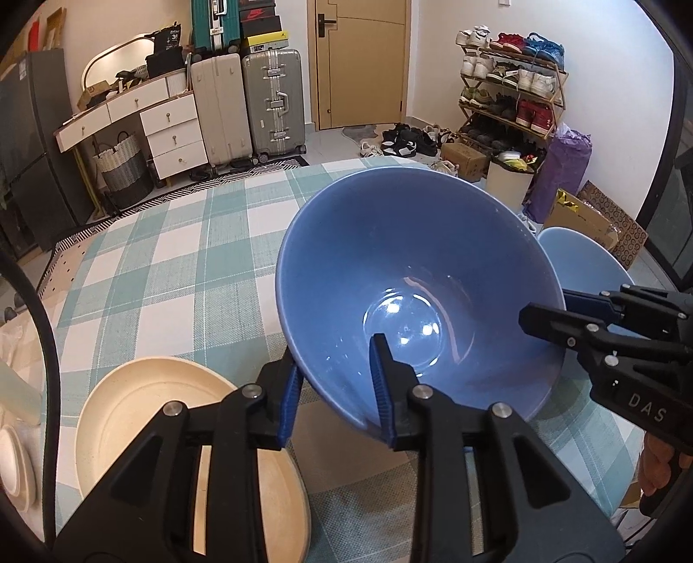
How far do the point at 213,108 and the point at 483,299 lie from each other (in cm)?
208.8

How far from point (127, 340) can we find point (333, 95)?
2.877 meters

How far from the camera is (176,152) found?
162.0cm

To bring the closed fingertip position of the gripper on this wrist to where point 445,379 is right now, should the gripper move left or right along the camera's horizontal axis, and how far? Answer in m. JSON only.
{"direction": "right", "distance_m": 0.074}

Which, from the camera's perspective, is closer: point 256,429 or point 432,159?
point 256,429

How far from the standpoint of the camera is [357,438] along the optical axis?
0.216 metres

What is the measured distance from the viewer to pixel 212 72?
1.315m

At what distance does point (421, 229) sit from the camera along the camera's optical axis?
18.8cm

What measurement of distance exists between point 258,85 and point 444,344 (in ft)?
6.809

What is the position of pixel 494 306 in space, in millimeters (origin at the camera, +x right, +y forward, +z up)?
(114, 172, -25)

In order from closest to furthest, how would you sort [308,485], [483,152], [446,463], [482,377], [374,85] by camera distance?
[446,463] < [482,377] < [308,485] < [483,152] < [374,85]

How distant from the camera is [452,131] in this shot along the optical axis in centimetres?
222.8

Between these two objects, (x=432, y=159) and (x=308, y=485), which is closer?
(x=308, y=485)

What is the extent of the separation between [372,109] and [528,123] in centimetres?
183.3

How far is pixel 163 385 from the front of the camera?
207 millimetres

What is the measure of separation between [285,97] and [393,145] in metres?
0.975

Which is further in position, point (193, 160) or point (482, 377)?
point (193, 160)

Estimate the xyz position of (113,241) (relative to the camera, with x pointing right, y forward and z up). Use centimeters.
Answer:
(-50.6, 43.3, 7.0)

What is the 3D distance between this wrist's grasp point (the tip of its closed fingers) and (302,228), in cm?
6.1

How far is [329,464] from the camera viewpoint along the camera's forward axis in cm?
19.7

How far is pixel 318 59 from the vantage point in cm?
200.5

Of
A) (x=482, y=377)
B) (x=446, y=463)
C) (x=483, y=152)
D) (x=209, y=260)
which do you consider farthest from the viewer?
(x=483, y=152)

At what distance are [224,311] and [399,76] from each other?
3.181 m

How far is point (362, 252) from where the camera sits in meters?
0.179

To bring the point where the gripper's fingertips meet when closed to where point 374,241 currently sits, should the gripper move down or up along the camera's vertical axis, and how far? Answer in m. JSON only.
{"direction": "up", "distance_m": 0.057}

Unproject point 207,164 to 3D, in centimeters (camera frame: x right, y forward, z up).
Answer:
(-107.1, 183.7, 87.3)

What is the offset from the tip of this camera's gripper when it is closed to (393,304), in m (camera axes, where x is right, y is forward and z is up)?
(0.040, 0.063, 0.011)
